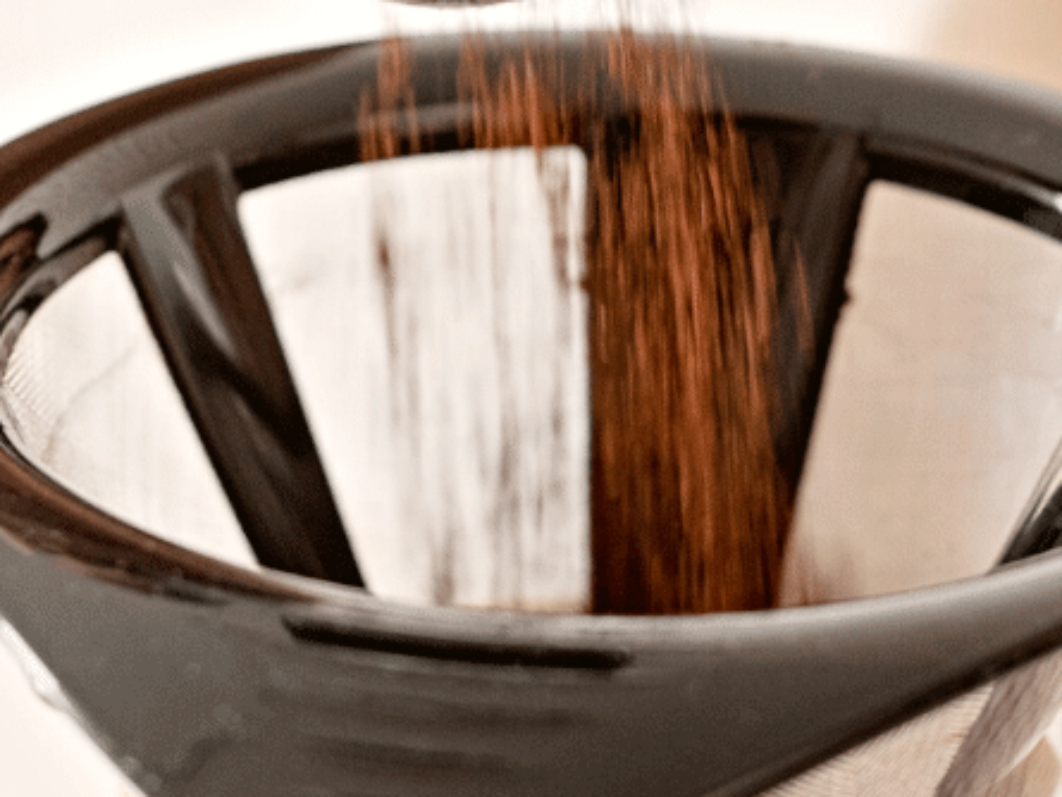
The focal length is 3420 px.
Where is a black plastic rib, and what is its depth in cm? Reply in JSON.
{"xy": [235, 371], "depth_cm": 32.5}
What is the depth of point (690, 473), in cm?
33.6
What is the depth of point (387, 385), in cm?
33.9
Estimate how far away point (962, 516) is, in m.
0.33
